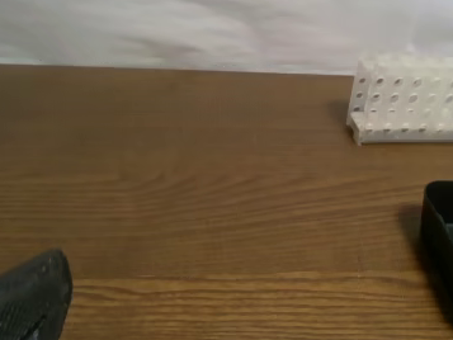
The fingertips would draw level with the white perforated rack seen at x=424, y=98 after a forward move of 36 centimeters.
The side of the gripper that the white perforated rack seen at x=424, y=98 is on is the right.
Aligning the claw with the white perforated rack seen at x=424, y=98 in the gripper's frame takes 16 centimeters right and 10 centimeters down.
